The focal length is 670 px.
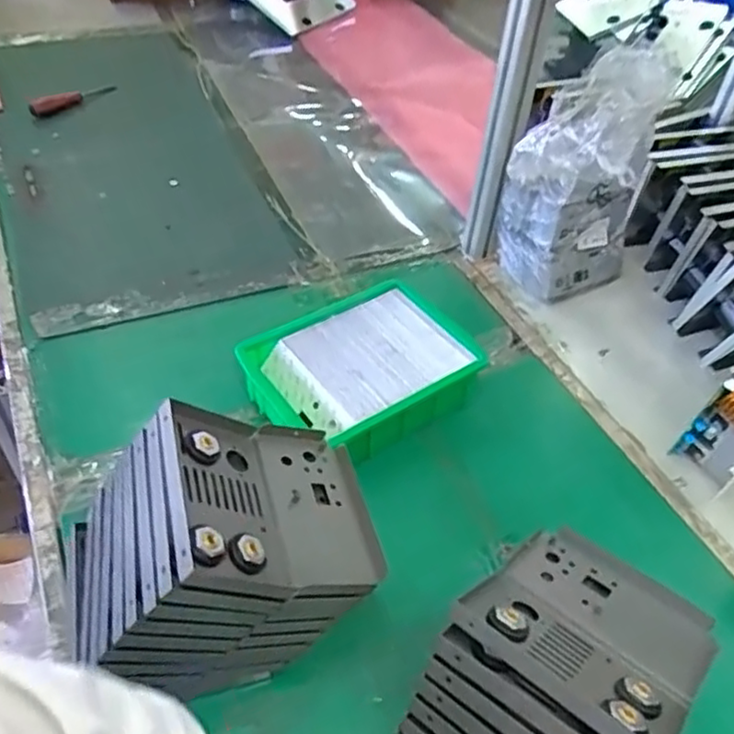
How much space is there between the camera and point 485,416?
81.5cm

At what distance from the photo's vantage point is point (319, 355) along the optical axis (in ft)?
2.53

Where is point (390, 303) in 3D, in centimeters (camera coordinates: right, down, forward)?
(2.9, -7.8, 83.8)

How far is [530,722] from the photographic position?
1.441 ft

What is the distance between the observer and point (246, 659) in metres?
0.53

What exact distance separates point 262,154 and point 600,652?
104.9 cm

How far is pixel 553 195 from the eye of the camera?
91.0 cm

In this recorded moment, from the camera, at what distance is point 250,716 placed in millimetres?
564

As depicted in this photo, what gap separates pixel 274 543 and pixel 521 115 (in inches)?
26.04

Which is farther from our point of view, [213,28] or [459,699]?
[213,28]

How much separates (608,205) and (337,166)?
1.596 ft

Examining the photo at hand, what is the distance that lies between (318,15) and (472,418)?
1.36 m

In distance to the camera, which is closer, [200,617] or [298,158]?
[200,617]

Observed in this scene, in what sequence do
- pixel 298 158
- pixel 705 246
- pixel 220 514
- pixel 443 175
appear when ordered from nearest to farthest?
pixel 220 514
pixel 705 246
pixel 298 158
pixel 443 175

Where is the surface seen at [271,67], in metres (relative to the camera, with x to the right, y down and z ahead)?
(-0.244, -0.769, 1.732)

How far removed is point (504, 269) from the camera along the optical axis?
102.5 centimetres

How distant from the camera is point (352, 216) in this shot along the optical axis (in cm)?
108.4

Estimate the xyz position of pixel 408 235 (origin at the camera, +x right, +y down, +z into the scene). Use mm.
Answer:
(64, -201, 1032)

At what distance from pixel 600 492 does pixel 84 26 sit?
5.145 feet

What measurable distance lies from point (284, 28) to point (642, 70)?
1104 mm

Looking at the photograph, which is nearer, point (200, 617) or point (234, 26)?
point (200, 617)

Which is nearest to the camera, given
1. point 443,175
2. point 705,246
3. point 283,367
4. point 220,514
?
point 220,514

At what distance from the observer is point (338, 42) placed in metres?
1.81
